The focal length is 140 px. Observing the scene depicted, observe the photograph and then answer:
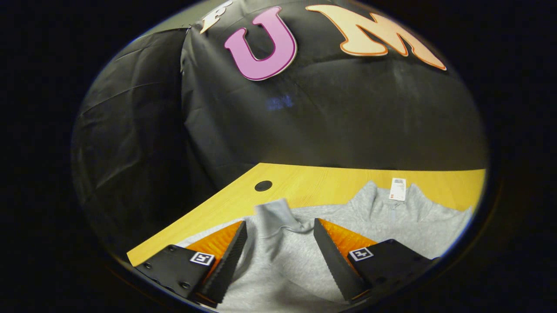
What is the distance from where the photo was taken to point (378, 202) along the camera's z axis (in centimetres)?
20.8

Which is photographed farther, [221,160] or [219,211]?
[221,160]

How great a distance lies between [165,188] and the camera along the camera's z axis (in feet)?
1.932

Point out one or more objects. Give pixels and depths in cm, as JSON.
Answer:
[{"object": "sleeve cuff", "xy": [274, 213], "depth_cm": 26.7}]

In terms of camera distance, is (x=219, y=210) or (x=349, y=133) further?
(x=219, y=210)

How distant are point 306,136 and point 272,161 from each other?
0.205 meters

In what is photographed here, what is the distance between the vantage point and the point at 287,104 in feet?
1.262

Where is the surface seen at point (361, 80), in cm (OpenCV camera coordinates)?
(19.8, -21.6, 23.7)

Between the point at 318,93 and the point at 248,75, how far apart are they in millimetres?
250

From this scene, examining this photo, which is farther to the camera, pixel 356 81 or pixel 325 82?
pixel 325 82

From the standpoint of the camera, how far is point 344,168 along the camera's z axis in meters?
0.395

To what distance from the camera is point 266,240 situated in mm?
199

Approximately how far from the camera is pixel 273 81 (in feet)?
1.176

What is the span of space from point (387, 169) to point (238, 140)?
593mm

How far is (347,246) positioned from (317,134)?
1.169 ft

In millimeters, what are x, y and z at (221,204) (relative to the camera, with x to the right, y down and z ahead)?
(-194, 169, 424)

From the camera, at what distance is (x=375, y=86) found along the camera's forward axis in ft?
0.739

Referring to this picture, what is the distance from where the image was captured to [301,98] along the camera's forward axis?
1.148 ft
